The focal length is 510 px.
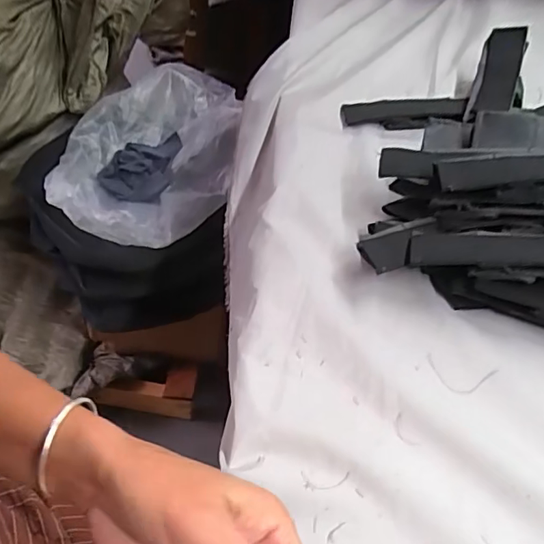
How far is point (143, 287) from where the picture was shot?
2.819ft

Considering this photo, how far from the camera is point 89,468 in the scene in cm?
21.3

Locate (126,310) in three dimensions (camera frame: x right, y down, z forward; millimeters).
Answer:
(-275, 75, 915)

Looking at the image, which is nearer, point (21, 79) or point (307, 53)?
point (307, 53)

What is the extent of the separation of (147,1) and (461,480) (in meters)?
1.10

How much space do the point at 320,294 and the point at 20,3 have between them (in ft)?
2.97

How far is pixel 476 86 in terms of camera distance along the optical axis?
0.71 m

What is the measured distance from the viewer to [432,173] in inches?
21.07

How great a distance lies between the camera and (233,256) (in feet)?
2.05

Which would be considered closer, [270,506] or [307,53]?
[270,506]

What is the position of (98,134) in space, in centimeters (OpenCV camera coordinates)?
(-34.1, -26.0, 98.6)

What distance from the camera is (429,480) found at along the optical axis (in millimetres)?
378

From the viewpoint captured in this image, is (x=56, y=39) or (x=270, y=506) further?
(x=56, y=39)

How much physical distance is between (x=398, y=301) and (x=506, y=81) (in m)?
0.33

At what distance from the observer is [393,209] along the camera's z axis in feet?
1.83

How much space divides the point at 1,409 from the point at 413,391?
0.32m

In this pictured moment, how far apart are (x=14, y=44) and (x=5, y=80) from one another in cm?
6.6

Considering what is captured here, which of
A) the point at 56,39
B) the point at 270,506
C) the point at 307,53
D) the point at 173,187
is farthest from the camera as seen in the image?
the point at 56,39

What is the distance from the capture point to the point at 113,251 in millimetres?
864

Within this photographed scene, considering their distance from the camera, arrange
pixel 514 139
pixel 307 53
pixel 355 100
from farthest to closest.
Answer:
pixel 307 53 > pixel 355 100 > pixel 514 139

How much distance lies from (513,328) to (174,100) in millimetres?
799

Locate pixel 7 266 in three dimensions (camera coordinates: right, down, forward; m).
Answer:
(-0.730, -0.014, 1.313)

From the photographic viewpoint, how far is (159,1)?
1.11 metres
